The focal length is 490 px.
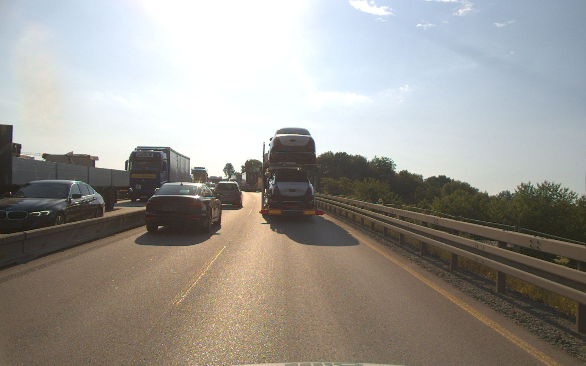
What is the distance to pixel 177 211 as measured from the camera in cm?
1330

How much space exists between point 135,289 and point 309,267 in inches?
131

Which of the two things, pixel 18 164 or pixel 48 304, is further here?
pixel 18 164

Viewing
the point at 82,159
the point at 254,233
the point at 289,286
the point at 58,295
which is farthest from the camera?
the point at 82,159

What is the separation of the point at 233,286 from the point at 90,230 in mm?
6377

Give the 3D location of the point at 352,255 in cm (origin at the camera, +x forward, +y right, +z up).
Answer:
(1079, 118, -157)

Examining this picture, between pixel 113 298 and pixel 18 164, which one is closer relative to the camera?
pixel 113 298

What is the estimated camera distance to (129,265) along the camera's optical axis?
29.3 ft

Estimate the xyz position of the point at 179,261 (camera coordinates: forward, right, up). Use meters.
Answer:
(9.37, -2.24, -1.48)

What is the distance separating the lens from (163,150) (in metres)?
37.9

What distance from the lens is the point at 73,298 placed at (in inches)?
250

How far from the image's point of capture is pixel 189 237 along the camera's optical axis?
44.1 ft

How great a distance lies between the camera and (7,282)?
23.6 ft

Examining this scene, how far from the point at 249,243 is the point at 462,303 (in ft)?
22.6

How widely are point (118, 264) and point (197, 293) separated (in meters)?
2.73

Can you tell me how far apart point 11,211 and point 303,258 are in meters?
7.41

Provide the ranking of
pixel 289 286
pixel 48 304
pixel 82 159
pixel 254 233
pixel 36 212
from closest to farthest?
1. pixel 48 304
2. pixel 289 286
3. pixel 36 212
4. pixel 254 233
5. pixel 82 159

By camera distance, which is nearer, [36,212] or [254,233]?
[36,212]

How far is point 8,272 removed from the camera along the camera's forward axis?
26.2 ft

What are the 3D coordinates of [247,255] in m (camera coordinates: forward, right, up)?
(10.49, -1.08, -1.54)

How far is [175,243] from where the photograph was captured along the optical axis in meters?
12.2

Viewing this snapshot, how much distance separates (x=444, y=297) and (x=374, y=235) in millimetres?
8531

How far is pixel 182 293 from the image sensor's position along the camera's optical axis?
675 centimetres
